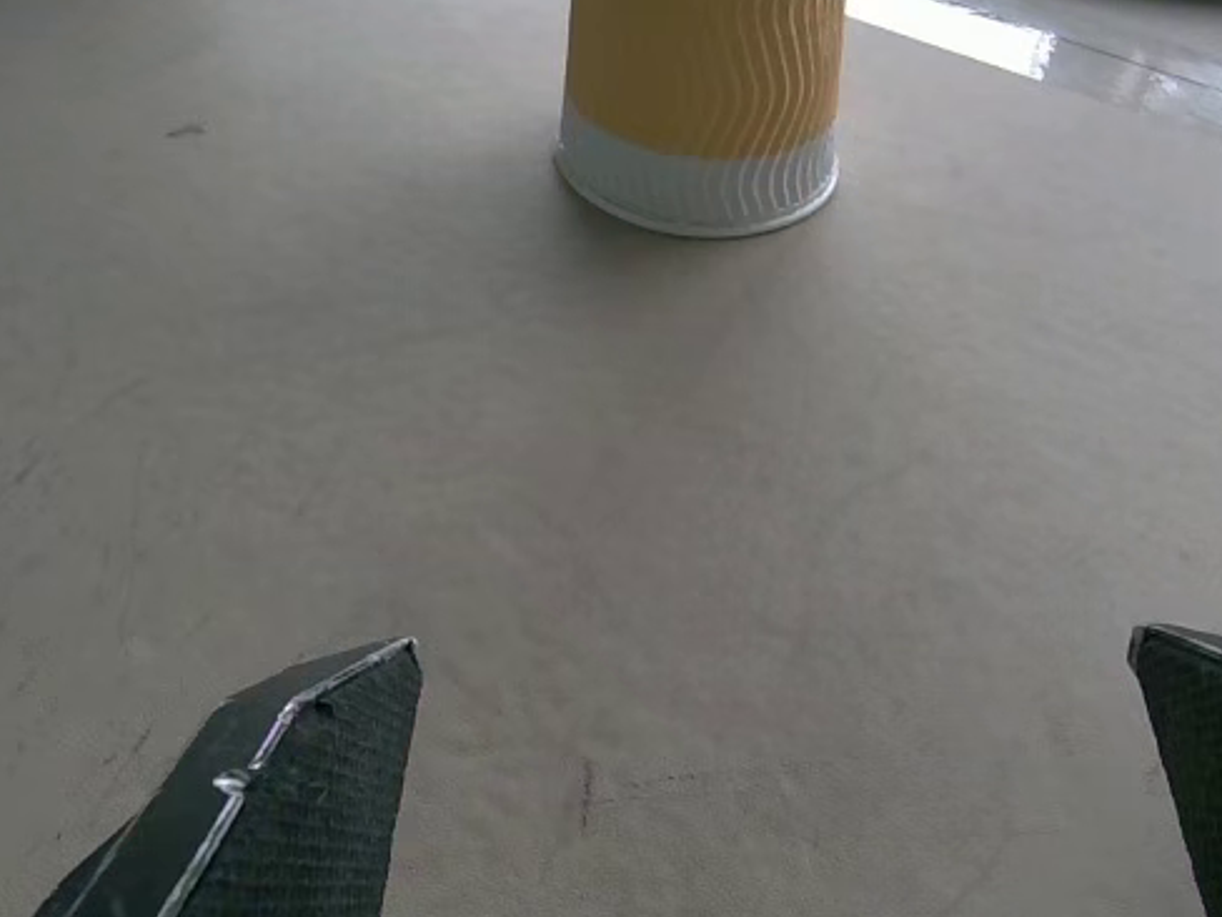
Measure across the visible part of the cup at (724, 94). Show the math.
Real size ≈ 6.6 cm
Endpoints: (565, 87), (838, 100)
Size in pixels = √((838 - 565)² + (100 - 87)²) = 273 px
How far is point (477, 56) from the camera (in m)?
0.279
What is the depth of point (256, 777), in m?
0.068
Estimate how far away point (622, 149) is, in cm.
23.0
